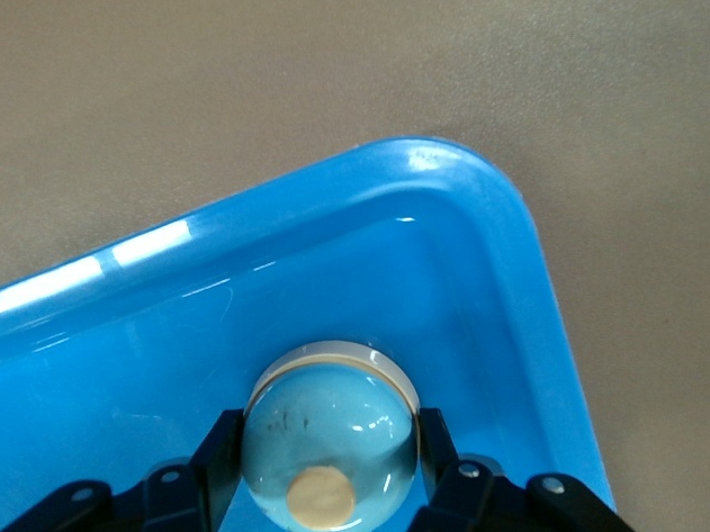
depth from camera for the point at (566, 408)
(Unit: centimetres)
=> 12.5 centimetres.
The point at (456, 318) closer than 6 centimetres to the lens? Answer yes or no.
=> No.
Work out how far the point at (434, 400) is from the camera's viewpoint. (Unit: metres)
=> 0.158 metres.
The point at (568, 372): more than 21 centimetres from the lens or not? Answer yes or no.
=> No.
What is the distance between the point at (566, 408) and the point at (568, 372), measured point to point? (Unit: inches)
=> 0.4 inches.
